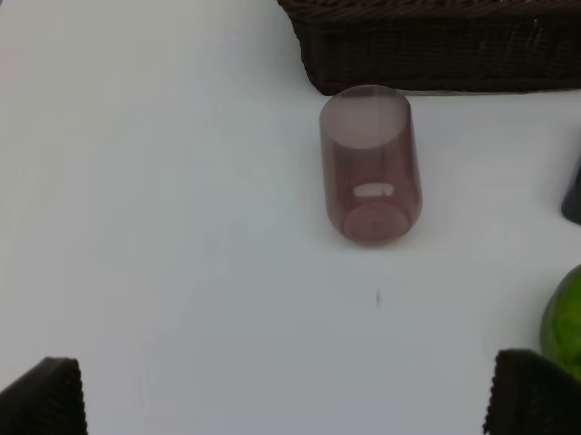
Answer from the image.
Ignoring horizontal offset, is the purple cup down or up from the dark brown basket at <430, 45> in the frame?
a: down
b: up
=> a
From the camera's view, is my hand to the left of the purple cup?
a: Yes
b: No
=> a
Based on the image, should the gripper go left or right to approach the dark brown basket at <430, 45>?
a: right
b: left
=> a
